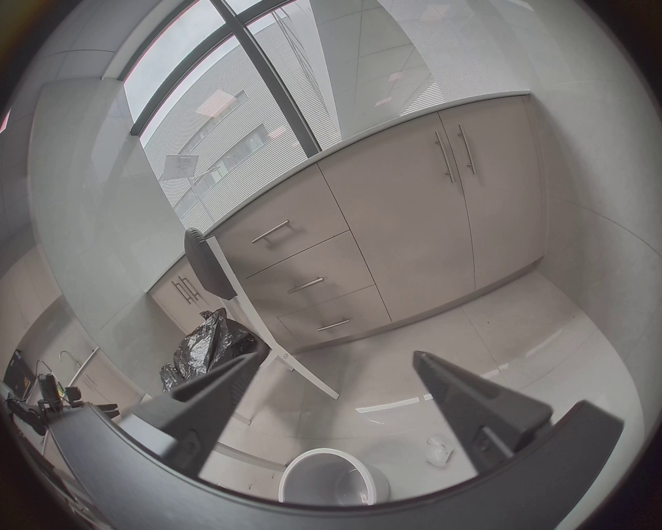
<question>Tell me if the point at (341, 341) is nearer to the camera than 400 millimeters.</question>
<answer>No</answer>
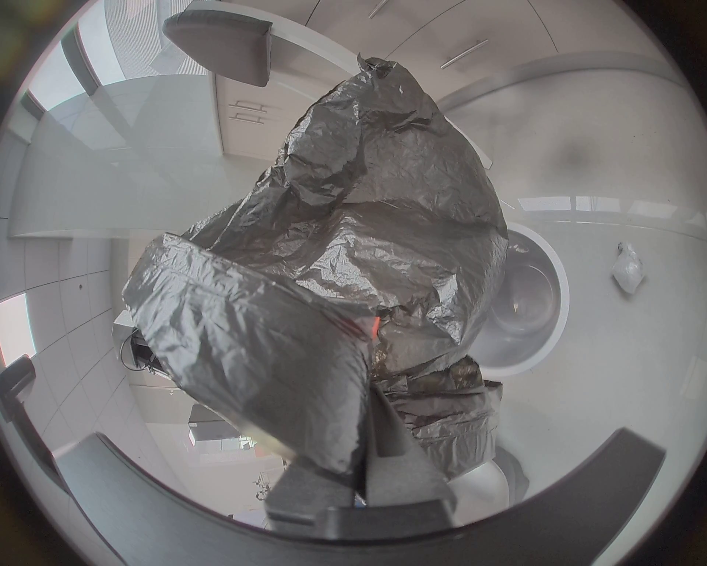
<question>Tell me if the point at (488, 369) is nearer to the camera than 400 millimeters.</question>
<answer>Yes</answer>
